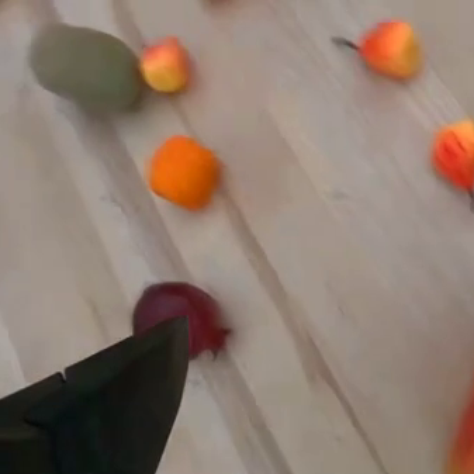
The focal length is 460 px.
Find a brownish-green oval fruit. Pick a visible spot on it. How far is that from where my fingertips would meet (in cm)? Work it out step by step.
Where the fingertips would meet: pixel (347, 332), depth ≈ 10.9 cm
Brownish-green oval fruit: pixel (83, 63), depth ≈ 27.7 cm
Ahead = object depth - fingertip depth = 27.7 - 10.9 = 16.8 cm
Right of the fingertips ≈ -14.5 cm
Down from the fingertips ≈ -13.6 cm
Straight-line distance = √(ahead² + right² + down²) = √(16.8² + (-14.5)² + (-13.6)²) = 26.0 cm
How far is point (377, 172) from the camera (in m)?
0.259
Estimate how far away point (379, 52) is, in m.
0.247
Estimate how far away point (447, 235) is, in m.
0.245
